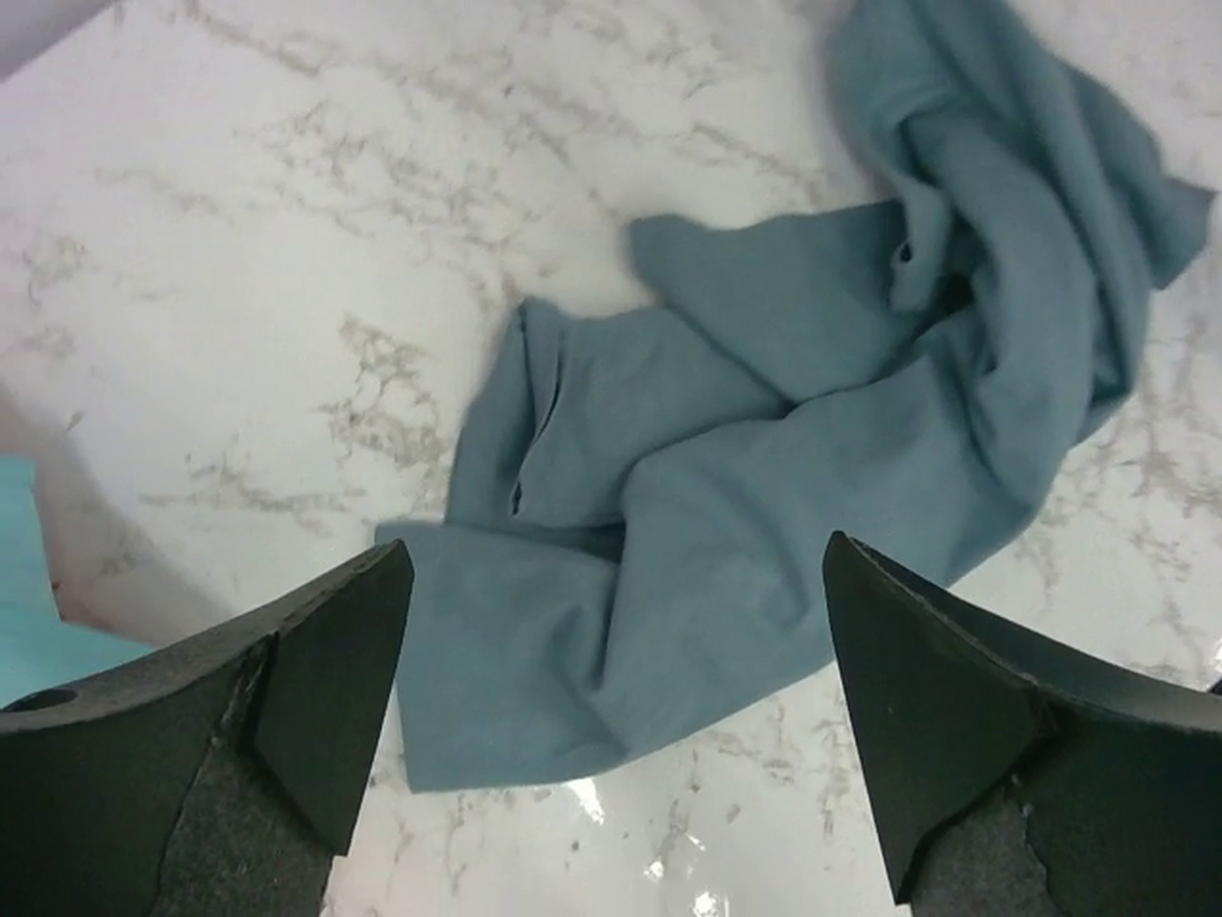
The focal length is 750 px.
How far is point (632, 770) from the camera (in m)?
0.40
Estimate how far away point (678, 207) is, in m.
0.43
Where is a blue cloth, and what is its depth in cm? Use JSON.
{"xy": [44, 650], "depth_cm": 30.9}
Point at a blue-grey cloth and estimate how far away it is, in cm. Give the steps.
Location: (884, 373)
Edges: (407, 747), (1119, 103)
Span in pixels = sqrt((1119 - 407)^2 + (747 - 103)^2) = 960 px
Actual span ≈ 54.3 cm
Distance from the camera = focal length * actual span / span in pixels = 750 * 54.3 / 960 = 42.4 cm
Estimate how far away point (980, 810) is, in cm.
8.4
